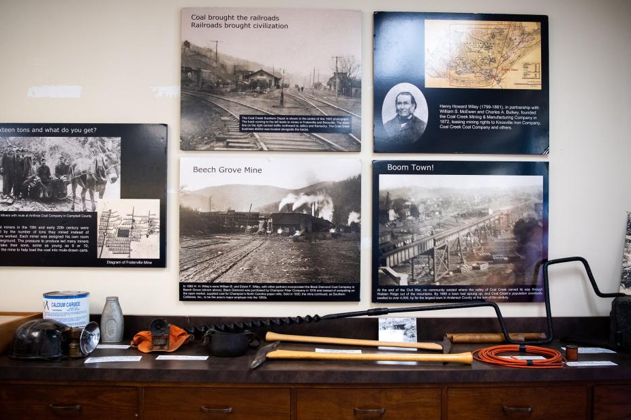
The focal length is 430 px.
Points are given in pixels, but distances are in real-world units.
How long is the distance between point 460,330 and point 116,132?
227 centimetres

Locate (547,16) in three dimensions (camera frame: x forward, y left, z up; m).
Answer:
(2.50, -1.35, 1.13)

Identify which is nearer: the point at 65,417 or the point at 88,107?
the point at 65,417

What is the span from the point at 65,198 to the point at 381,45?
6.61ft

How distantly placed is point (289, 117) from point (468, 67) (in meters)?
1.07

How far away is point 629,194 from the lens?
8.33 ft

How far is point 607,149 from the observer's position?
2.53 metres

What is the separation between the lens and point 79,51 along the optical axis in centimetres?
248

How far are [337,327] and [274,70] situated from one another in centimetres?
152

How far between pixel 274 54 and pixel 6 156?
164 centimetres

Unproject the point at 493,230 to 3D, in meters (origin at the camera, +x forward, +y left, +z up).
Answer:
(2.48, -1.03, -0.12)

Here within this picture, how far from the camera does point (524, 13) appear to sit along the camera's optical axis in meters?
2.51

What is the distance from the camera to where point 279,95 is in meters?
2.46

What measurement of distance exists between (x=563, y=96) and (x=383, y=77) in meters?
1.07

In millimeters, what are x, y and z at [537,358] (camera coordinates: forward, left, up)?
(2129, -1097, -735)

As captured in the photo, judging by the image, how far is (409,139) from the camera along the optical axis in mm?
2471

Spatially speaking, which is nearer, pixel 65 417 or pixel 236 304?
pixel 65 417

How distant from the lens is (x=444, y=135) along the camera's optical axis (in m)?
2.47

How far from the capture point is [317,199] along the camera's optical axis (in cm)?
246

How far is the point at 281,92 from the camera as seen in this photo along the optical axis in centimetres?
246

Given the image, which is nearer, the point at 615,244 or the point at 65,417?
the point at 65,417
